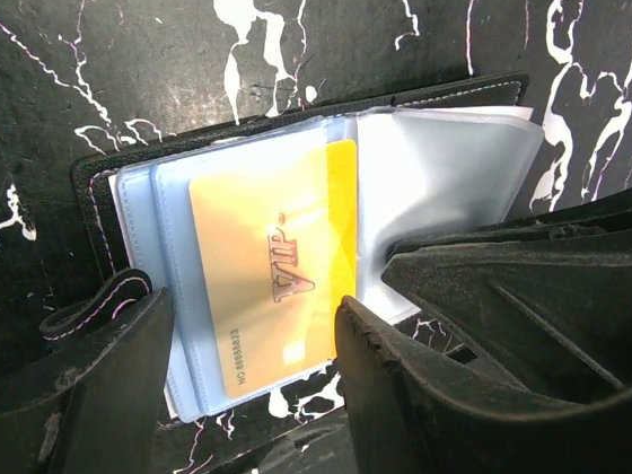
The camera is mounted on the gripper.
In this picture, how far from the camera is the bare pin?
not in frame

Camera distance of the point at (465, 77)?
185 mm

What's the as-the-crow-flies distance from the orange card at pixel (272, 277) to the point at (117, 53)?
80 mm

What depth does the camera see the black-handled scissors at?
no black-handled scissors in this image

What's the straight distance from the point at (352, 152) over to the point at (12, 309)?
113 mm

